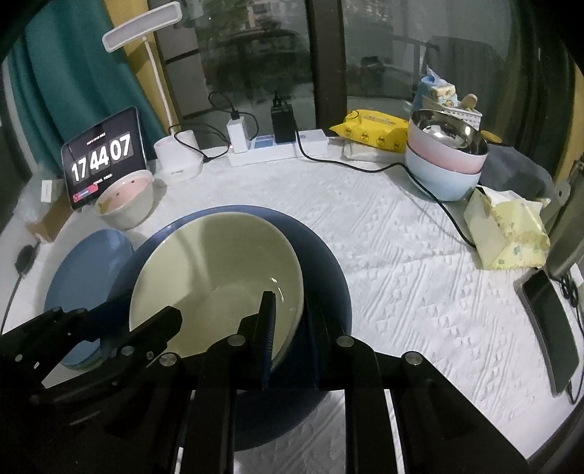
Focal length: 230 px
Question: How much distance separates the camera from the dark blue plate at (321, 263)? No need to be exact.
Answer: It's 13 cm away.

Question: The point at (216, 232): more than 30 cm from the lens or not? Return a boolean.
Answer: False

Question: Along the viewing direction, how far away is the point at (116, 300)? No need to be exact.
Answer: The depth is 11 cm.

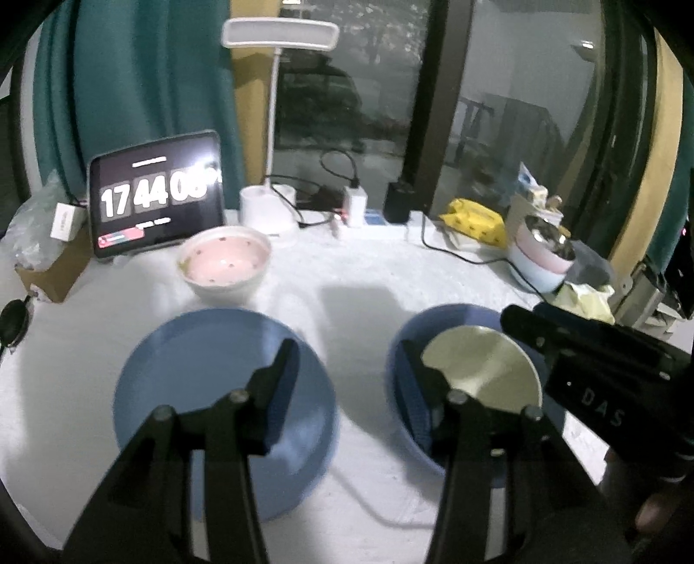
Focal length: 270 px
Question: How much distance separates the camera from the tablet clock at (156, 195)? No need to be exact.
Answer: It's 33 cm away.

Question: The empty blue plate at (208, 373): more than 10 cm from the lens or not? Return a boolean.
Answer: True

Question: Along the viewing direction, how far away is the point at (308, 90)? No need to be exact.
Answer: The depth is 45 cm.

